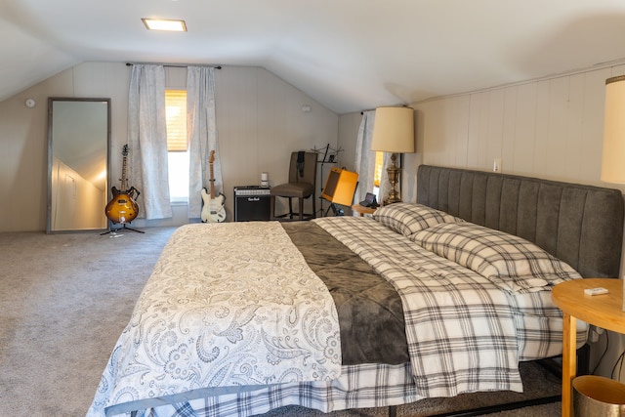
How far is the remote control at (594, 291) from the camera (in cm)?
175.5
